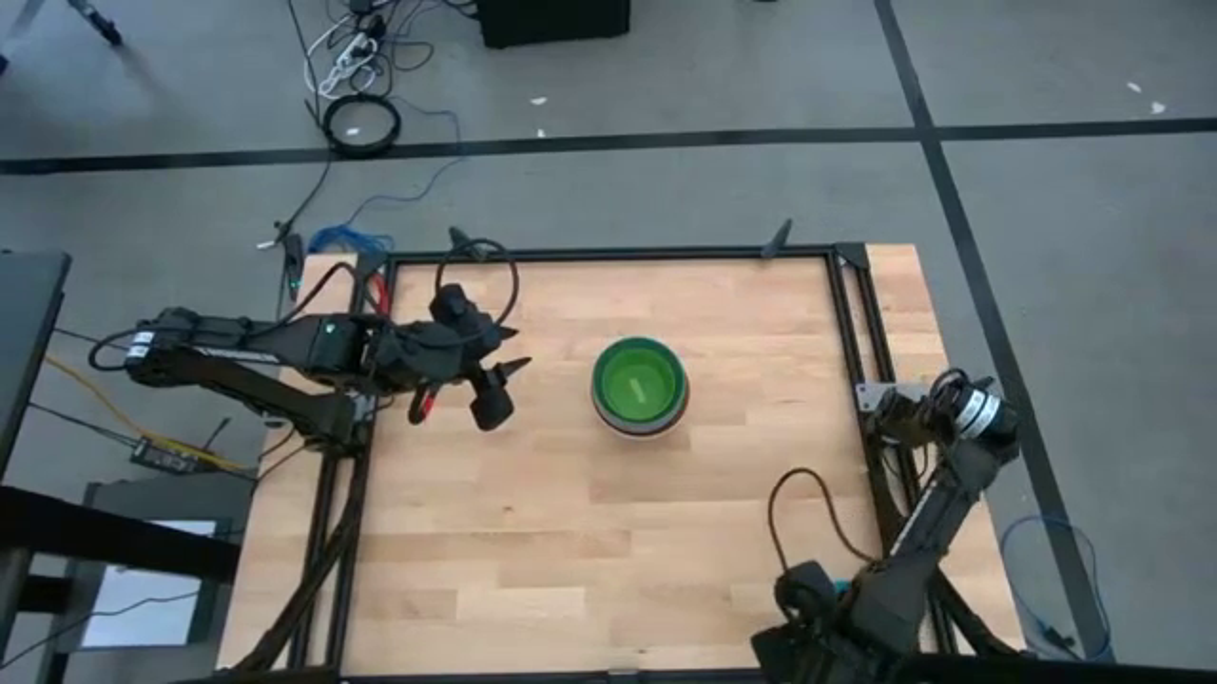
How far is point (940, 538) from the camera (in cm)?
59.6
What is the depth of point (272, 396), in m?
0.833
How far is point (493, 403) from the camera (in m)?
0.721
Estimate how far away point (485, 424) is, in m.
0.738
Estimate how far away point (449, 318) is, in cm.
70.4
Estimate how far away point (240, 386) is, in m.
0.794
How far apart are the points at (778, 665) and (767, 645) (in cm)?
2.5
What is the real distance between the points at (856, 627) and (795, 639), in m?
0.193
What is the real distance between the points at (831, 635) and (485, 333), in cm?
49.0
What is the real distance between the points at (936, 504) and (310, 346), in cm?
65.9
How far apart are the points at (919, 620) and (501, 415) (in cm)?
48.5
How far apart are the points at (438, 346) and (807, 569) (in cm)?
53.4
